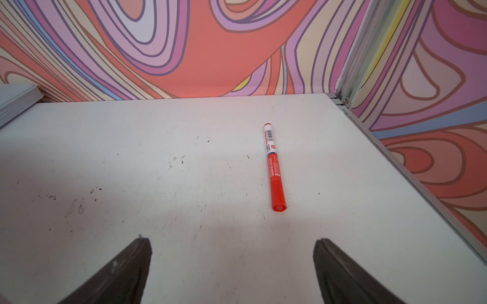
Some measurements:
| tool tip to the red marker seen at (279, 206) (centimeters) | 11 |
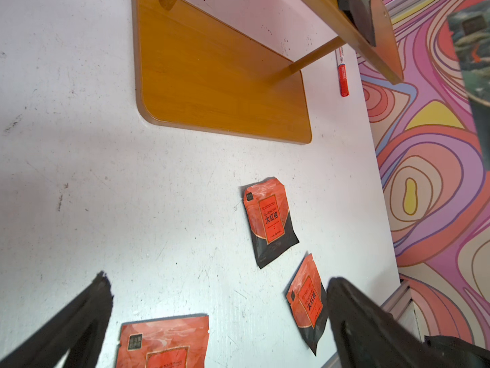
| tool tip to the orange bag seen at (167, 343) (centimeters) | 12 |
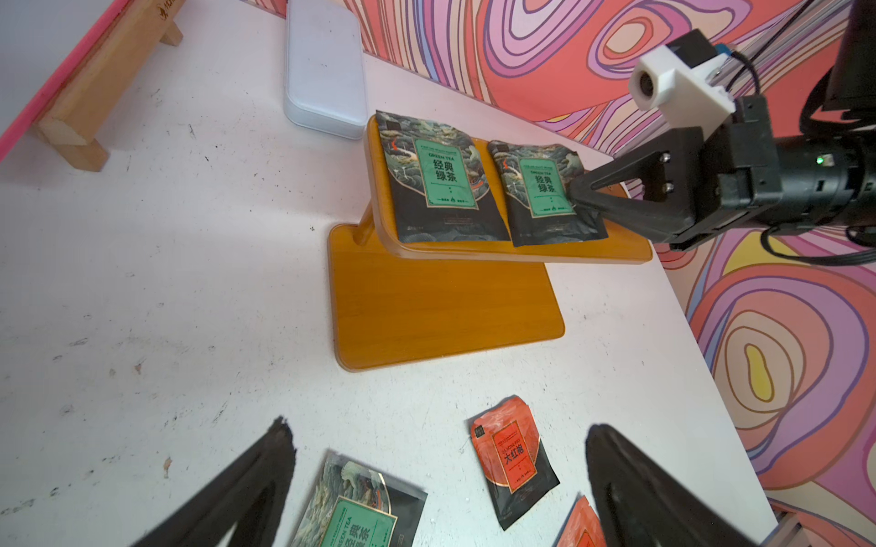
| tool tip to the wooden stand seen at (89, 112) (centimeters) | 29 |
